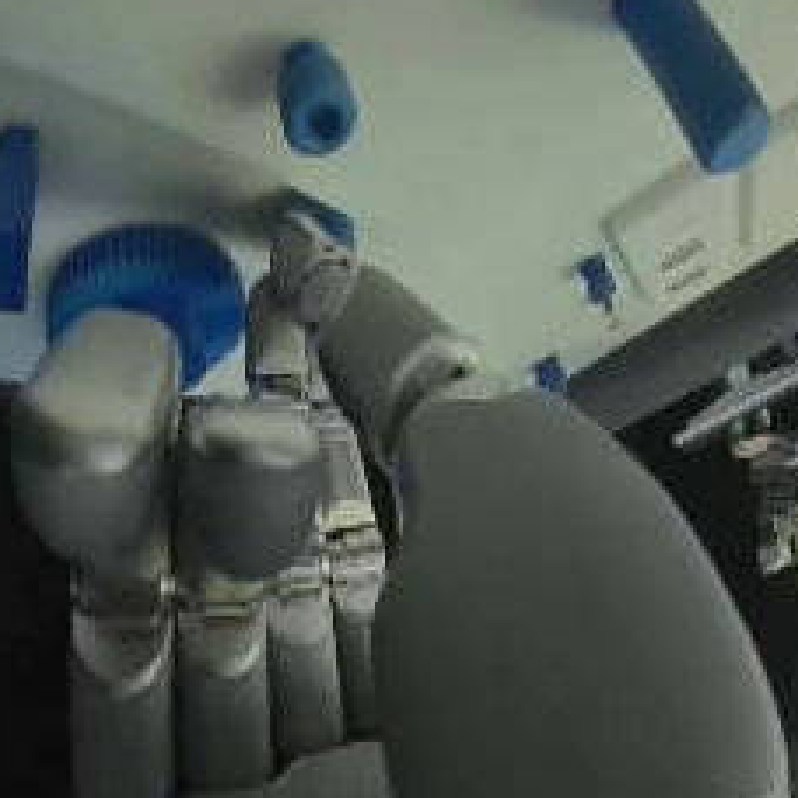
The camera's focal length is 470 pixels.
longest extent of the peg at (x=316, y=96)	0.7 in.
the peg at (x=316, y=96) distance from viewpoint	2.5 in.
